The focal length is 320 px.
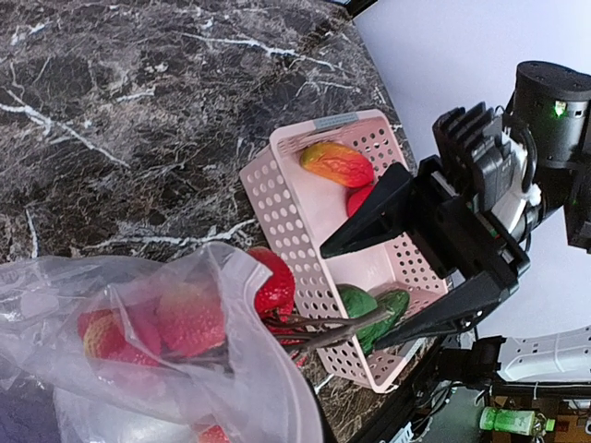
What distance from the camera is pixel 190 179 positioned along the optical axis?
1.020 feet

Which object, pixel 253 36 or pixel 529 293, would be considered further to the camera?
pixel 529 293

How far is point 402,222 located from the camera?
8.68 inches

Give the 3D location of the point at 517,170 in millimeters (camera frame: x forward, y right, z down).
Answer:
(116, 104, -24)

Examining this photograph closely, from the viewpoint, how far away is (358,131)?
0.429 metres

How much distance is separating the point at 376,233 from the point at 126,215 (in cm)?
21.6

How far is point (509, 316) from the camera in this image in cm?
60.3

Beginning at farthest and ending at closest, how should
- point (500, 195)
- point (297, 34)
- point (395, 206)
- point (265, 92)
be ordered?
point (297, 34), point (265, 92), point (395, 206), point (500, 195)

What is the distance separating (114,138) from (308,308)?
26.6cm

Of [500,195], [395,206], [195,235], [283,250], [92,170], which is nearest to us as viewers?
[500,195]

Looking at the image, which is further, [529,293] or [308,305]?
[529,293]

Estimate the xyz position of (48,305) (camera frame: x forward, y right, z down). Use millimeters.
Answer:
(197, -191, 66)

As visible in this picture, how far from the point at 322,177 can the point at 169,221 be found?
0.696ft

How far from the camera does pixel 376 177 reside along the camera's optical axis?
44.1 cm

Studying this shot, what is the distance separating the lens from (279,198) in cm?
30.1

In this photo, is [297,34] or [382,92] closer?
[297,34]

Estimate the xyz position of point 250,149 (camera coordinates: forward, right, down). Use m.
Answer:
(0.362, -0.043, -0.086)

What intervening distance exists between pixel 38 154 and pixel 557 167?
413mm

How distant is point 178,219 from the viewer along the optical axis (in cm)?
29.7

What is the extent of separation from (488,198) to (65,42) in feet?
1.290

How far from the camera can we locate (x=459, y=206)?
0.177m

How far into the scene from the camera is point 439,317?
15.4 centimetres

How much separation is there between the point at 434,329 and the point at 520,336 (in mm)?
663
